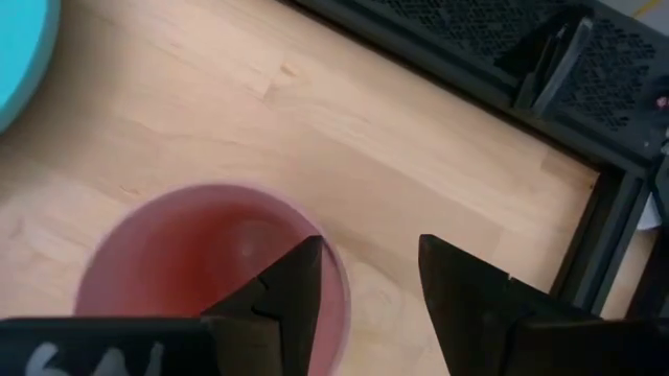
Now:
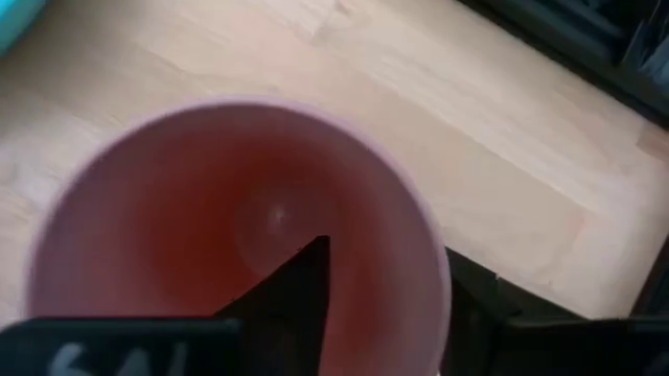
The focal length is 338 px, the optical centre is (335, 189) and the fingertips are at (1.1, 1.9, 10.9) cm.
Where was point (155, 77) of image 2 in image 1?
[133, 139]
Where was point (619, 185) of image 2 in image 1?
[529, 204]
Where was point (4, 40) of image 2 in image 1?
[5, 123]
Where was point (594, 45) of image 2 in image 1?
[494, 91]
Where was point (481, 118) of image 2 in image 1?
[409, 155]
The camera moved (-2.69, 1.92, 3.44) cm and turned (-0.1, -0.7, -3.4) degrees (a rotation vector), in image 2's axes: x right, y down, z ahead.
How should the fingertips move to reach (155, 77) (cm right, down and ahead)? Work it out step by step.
Same point in image 1: (133, 139)
Lens distortion: small
Corrected for the turn = (133, 139) rotated by (0.1, 0.7, 3.4) degrees = (142, 127)
Shift in y = 127 − 77 = 50 px
Pixels from centre = 127 − 189 = -62 px
Depth = (focal length × move down − pixels from centre × move ahead) ÷ shift = (338 × 1.92 − (-62) × 3.44) ÷ 50 = (648.96 − (-213.28)) ÷ 50 = 862.24 ÷ 50 = 17.2 cm
Right of the camera ≈ -9.3 cm
Down from the camera ≈ -5.8 cm
Offset = (right, down, depth) − fingertips = (-9.3, -5.8, 17.2) − (1.1, 1.9, 10.9) = (-10.4, -7.7, 6.3) cm
Between the fingers? no
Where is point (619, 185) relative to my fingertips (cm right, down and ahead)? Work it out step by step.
Same point in image 1: (529, 204)
Lens distortion: small
Corrected for the turn = (529, 204) rotated by (0.1, 0.7, 3.4) degrees = (533, 215)
Shift in x = 533 − 619 = -86 px
Pixels from centre = 533 − 335 = 198 px
Depth = (focal length × move right − pixels from centre × move ahead) ÷ shift = (338 × (-2.69) − 198 × 3.44) ÷ (-86) = (-909.22 − 681.12) ÷ (-86) = -1590.34 ÷ (-86) = 18.5 cm
Right of the camera ≈ 15.8 cm
Down from the camera ≈ -0.2 cm
Offset = (right, down, depth) − fingertips = (15.8, -0.2, 18.5) − (1.1, 1.9, 10.9) = (14.7, -2.1, 7.6) cm
Between the fingers? no
